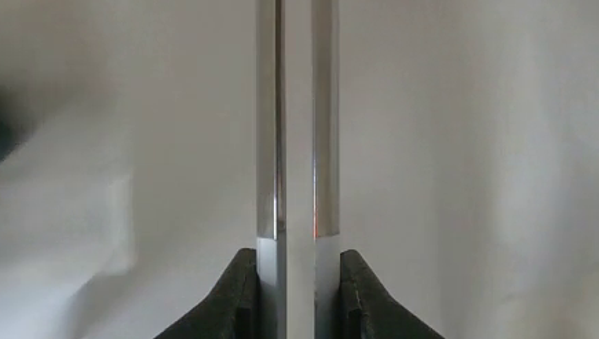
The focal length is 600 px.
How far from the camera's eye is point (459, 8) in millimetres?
274

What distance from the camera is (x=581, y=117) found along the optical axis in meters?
0.22

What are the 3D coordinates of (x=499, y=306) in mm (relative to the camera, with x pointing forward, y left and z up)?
(276, -94, -65)

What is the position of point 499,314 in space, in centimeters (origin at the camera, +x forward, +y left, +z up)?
(27.7, -9.4, -6.9)

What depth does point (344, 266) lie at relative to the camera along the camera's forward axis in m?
0.13

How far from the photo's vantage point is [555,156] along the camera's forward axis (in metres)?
0.24

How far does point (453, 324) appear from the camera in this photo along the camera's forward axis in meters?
0.31

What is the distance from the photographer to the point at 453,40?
0.915 ft

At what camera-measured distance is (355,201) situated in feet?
1.20

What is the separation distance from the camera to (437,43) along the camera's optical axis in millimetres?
290

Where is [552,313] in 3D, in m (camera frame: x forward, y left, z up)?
(0.248, -0.108, -0.061)

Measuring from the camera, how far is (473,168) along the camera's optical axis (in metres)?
0.28
